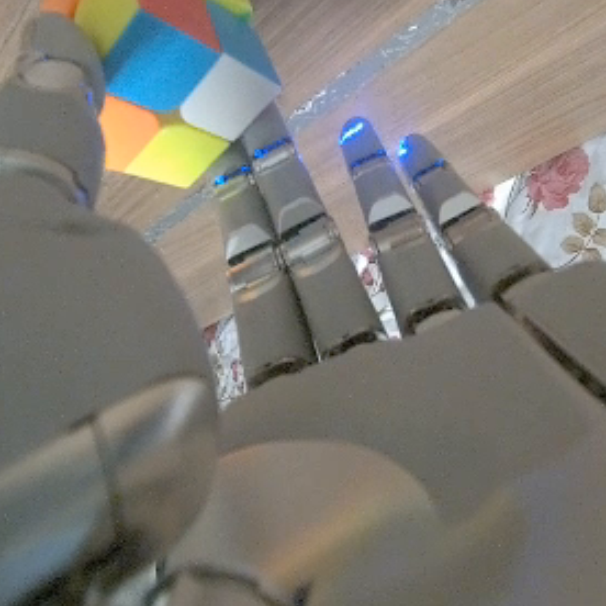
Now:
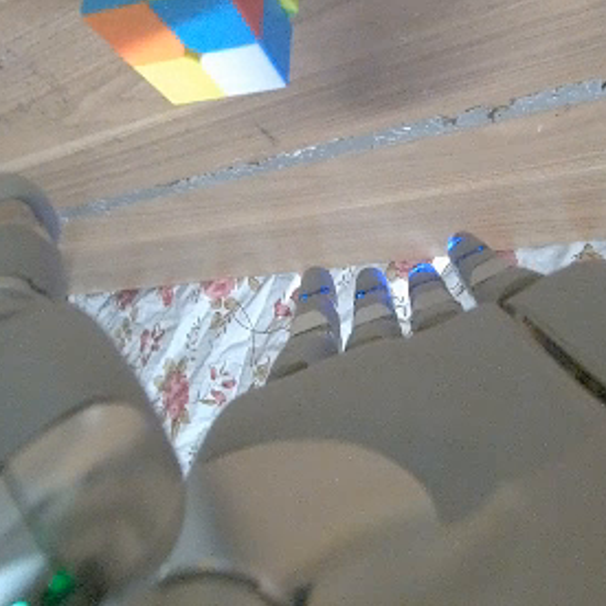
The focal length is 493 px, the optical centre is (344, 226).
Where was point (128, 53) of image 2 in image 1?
moved
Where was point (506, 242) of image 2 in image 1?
[568, 140]
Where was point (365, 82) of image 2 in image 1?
out of view
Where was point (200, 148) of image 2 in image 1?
hidden
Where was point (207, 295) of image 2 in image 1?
hidden
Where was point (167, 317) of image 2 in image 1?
hidden
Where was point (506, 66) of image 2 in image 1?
out of view
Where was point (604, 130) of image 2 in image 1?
out of view
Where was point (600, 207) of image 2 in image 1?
out of view
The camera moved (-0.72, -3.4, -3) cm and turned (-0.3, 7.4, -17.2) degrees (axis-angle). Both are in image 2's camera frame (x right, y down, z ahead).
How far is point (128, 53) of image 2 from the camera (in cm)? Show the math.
Same point in image 1: it moved, so can't triangulate
Estimated depth ≈ 16.5 cm
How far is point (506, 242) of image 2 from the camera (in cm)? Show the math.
Same point in image 1: (568, 140)
Lens distortion: small, but non-square pixels can throw off triangulation
Estimated depth ≈ 48.8 cm
